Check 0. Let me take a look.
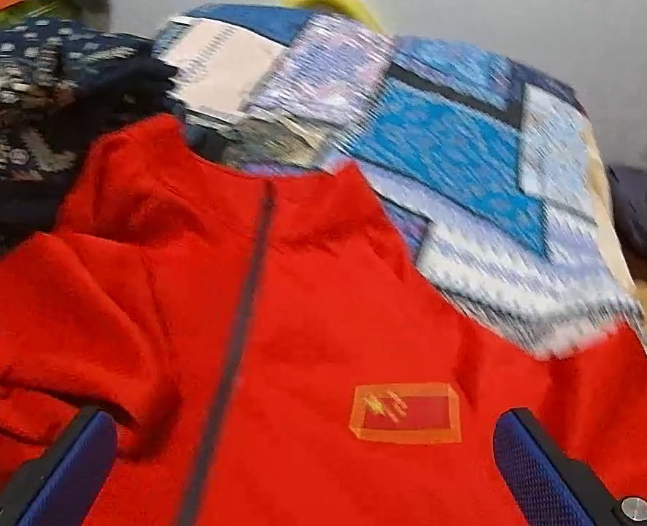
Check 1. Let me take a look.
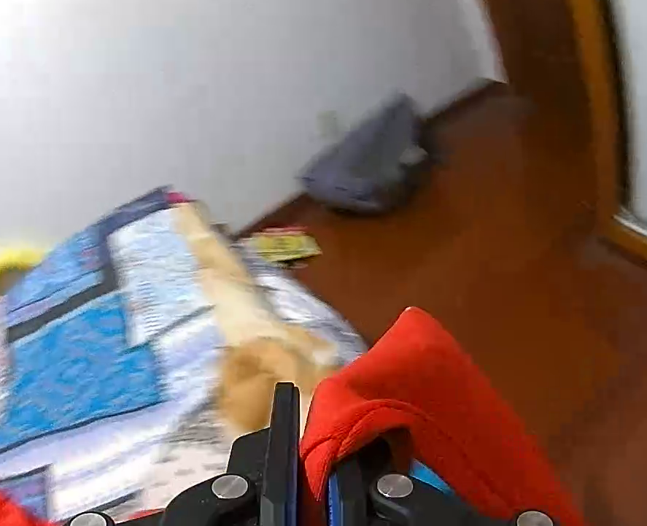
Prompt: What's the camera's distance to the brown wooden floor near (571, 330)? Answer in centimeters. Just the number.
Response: 87.7

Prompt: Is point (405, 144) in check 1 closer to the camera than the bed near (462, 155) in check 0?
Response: nope

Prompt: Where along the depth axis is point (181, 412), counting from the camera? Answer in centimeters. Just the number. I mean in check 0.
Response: 24.7

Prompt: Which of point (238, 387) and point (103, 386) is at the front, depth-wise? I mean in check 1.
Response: point (238, 387)

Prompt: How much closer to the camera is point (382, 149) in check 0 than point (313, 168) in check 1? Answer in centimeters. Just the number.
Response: 96.8

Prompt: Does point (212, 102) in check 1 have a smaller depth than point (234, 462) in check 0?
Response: nope

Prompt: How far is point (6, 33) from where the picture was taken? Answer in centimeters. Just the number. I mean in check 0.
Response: 32.4

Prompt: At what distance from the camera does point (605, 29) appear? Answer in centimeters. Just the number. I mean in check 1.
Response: 67.0

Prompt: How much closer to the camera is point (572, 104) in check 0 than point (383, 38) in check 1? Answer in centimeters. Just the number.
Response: 91.7

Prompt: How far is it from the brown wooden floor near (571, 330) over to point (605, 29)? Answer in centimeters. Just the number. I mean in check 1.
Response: 64.2

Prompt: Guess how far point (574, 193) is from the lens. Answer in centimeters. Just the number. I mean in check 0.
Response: 54.6

